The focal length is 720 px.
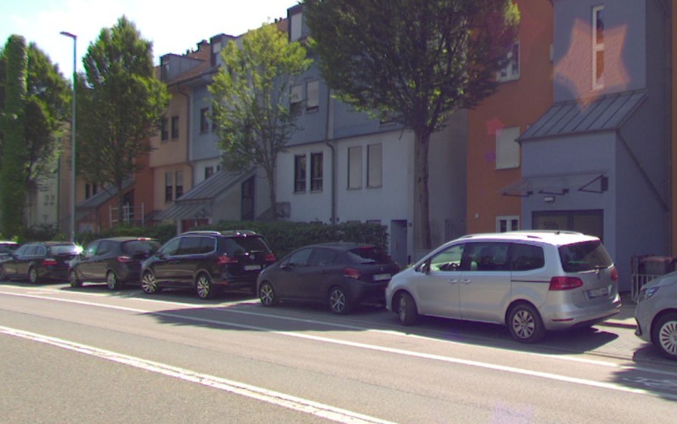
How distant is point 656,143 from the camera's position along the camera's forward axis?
1738 centimetres

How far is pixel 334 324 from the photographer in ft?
48.7

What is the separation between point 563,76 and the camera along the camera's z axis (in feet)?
62.5

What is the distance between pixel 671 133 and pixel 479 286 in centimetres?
902

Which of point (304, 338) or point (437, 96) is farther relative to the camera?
point (437, 96)

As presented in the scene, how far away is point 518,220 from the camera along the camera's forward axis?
21.6m

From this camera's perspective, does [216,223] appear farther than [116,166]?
No

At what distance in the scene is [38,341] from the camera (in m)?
10.8

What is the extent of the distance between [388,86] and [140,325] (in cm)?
1000

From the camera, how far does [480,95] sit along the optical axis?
62.3ft

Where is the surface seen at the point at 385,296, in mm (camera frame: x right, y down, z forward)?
(939, 1603, 13989)

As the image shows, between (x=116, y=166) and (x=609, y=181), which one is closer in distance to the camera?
(x=609, y=181)

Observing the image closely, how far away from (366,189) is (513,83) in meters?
7.05

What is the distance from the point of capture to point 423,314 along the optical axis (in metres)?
13.0

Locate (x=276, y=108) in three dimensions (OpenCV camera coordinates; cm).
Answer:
(-205, -355, 2625)

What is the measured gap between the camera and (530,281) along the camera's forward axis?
437 inches

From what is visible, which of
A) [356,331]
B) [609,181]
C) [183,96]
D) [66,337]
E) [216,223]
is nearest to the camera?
[66,337]

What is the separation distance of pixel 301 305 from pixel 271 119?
1096 cm

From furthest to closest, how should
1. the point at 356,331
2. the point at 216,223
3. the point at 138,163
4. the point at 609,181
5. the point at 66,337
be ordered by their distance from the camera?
the point at 138,163, the point at 216,223, the point at 609,181, the point at 356,331, the point at 66,337

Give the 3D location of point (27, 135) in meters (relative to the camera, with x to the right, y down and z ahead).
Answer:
(-16.12, -3.94, 41.67)

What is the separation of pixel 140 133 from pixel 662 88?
23643 millimetres

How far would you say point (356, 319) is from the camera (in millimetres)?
15061

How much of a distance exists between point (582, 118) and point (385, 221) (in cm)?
927
